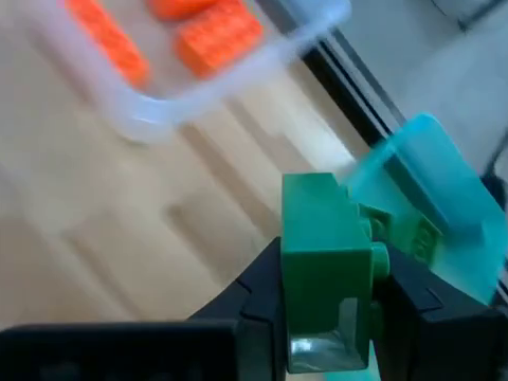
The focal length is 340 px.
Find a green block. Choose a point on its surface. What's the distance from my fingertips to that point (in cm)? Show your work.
Where the fingertips would meet: at (325, 250), depth ~ 10.9 cm
Green block: at (334, 260), depth ~ 7.3 cm
Ahead = object depth - fingertip depth = 7.3 - 10.9 = -3.6 cm
Right of the fingertips ~ -0.1 cm
Down from the fingertips ~ -0.4 cm
Distance = sqrt(ahead**2 + right**2 + down**2) = sqrt((-3.6)**2 + (-0.1)**2 + (-0.4)**2) = 3.6 cm
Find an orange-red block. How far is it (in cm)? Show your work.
Position in the image: (116, 46)
Opposite edges: (99, 47), (121, 29)
Span in the image = sqrt((121 - 99)**2 + (47 - 29)**2) = 28 px
Real span ~ 1.7 cm
Depth = focal length * real span / span in the image = 340 * 1.7 / 28 = 20.6 cm
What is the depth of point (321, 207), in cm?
9.8
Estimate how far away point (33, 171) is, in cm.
17.8
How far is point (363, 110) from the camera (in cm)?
30.5
